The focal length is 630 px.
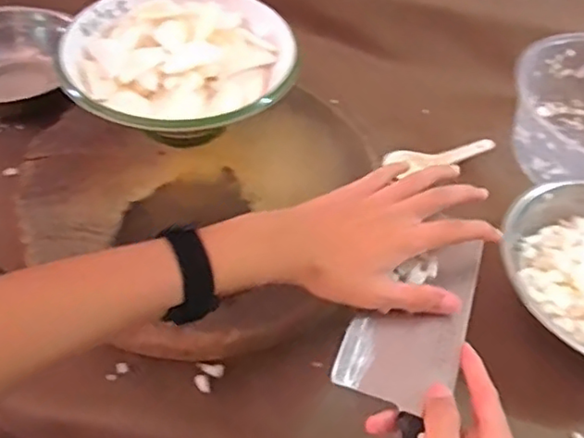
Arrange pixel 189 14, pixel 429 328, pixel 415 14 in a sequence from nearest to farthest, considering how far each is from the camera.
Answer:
pixel 429 328
pixel 189 14
pixel 415 14

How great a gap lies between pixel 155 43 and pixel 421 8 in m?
0.403

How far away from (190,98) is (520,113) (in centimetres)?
39.7

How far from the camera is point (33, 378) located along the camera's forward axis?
21.11 inches

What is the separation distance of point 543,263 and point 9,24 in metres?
0.666

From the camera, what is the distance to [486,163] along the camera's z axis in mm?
706

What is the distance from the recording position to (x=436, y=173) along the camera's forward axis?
1.716 feet

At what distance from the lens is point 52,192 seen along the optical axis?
0.623 m

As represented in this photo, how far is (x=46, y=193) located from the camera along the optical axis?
2.041 ft

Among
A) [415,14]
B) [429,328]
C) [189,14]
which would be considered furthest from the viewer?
[415,14]

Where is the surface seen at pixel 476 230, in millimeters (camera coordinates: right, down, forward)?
(141, 7, 478)

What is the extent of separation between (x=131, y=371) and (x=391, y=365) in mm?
234

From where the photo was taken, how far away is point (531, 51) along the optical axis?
716mm

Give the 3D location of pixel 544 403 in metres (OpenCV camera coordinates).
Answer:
(0.217, 0.155, 0.548)

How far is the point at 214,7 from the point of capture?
0.653m

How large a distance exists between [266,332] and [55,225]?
229mm

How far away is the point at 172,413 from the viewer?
547 mm

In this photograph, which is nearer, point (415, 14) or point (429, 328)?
point (429, 328)

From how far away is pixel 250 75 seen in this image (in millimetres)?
643

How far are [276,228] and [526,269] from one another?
0.299 meters

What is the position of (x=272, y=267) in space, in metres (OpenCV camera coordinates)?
(-0.013, 0.032, 0.443)
